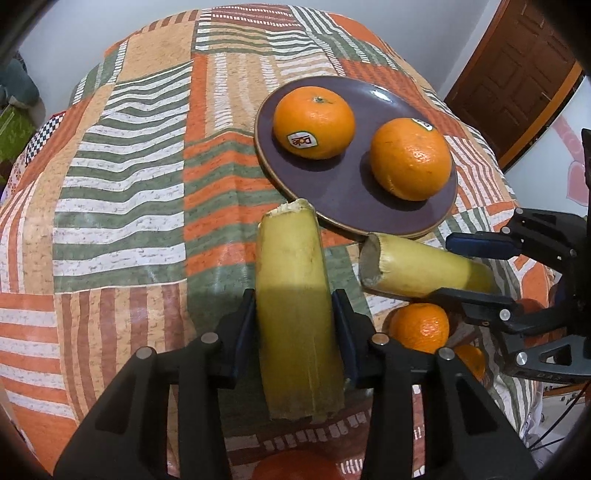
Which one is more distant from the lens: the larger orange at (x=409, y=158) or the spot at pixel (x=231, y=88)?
The farther one is the spot at pixel (x=231, y=88).
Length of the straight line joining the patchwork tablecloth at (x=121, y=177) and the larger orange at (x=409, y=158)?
~22.8 centimeters
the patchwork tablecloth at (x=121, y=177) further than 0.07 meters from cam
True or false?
True
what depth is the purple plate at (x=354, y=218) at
About 14.8 centimeters from the camera.
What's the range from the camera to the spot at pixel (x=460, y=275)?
Roughly 11.7 centimeters from the viewpoint.
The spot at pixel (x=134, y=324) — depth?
The camera is 10.5 centimeters from the spot at pixel (x=134, y=324).
